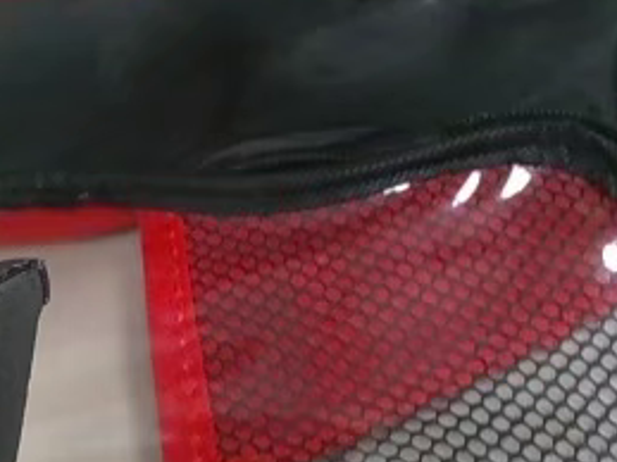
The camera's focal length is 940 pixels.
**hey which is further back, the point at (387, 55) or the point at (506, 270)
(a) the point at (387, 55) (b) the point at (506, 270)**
(a) the point at (387, 55)

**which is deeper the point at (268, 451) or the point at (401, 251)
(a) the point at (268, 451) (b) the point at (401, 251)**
(b) the point at (401, 251)

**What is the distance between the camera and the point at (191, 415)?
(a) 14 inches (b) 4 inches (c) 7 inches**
(c) 7 inches

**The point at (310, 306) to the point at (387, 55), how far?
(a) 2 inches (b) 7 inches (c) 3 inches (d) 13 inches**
(c) 3 inches

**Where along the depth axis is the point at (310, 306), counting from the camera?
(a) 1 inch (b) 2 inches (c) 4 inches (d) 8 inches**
(d) 8 inches

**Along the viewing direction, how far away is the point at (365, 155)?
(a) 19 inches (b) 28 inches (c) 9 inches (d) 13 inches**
(c) 9 inches

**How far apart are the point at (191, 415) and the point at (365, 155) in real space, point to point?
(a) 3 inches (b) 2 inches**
(a) 3 inches

